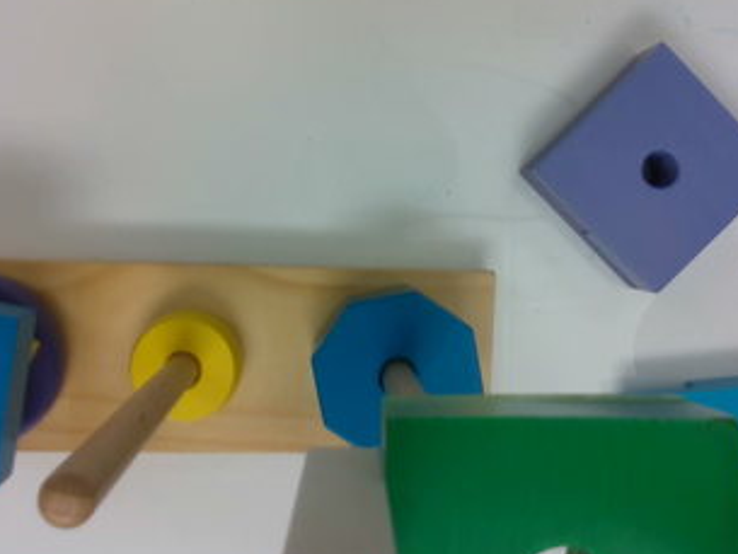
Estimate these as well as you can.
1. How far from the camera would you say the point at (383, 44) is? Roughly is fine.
347 mm
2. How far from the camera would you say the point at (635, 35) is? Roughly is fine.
353 mm
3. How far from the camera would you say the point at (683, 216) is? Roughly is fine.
335 mm
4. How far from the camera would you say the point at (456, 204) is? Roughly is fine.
356 mm
